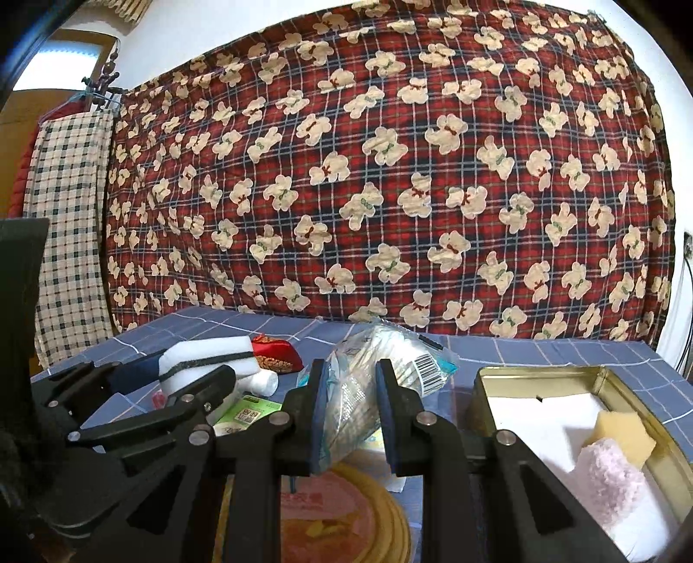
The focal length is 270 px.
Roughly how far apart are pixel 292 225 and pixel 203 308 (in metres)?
0.343

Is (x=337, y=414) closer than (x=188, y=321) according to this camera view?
Yes

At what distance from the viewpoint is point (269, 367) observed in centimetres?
30.4

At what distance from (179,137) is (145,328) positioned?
18.99 inches

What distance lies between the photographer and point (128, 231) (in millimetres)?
628

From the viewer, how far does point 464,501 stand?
0.043 metres

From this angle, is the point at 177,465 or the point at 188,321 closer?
the point at 177,465

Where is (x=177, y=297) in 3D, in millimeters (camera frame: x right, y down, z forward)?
(-505, -3, 663)

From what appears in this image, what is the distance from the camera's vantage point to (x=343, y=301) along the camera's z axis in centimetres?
50.5

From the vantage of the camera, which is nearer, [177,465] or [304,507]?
[177,465]

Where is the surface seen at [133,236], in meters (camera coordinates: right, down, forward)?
(-0.694, -0.199, 0.626)

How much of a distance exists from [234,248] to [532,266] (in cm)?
59.4

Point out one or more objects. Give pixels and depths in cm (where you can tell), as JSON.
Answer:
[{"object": "gold tin", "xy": [624, 390]}, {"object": "plastic bag", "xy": [364, 381], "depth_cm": 11.4}]

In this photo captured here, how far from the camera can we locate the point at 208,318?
0.538 m

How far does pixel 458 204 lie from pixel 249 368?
0.401 metres

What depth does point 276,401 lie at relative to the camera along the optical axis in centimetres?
27.9

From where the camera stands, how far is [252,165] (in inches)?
18.13

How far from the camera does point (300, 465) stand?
0.063 m
